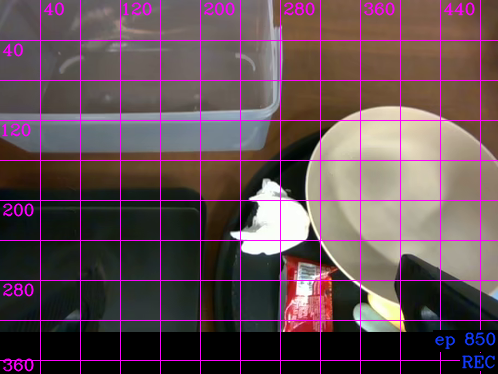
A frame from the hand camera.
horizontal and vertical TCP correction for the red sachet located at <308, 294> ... 5.3 centimeters to the right, then 16.1 centimeters down
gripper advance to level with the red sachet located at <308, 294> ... 13.1 centimeters
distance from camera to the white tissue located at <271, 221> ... 28.8 centimeters
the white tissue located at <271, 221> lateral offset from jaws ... 1.8 centimeters to the right
